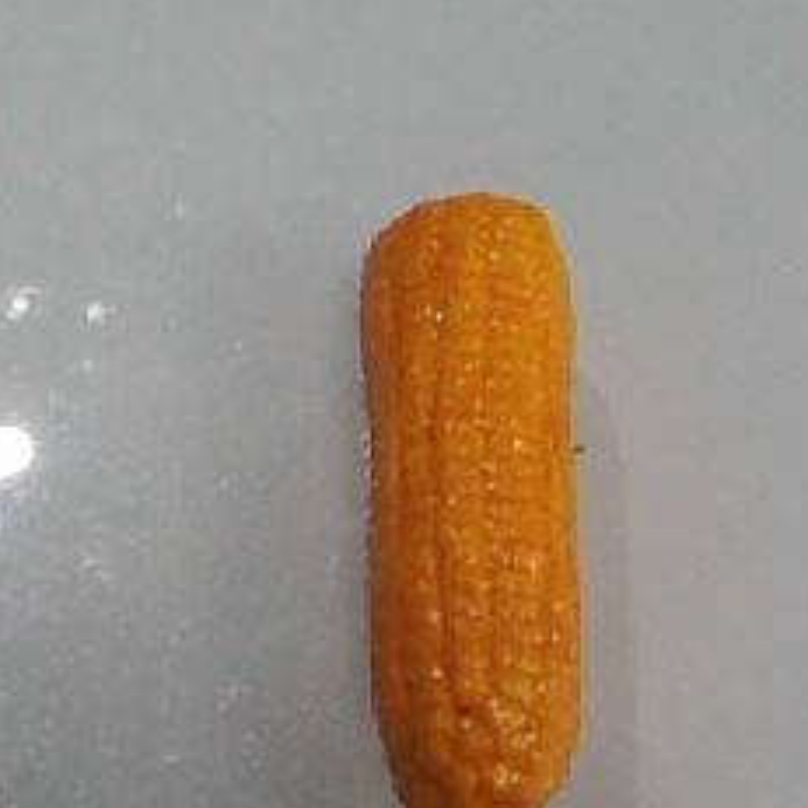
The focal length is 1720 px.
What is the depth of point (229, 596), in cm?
35.0
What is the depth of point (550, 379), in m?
0.34
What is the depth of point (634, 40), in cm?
43.7
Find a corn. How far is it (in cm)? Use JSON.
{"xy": [470, 320], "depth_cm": 33.5}
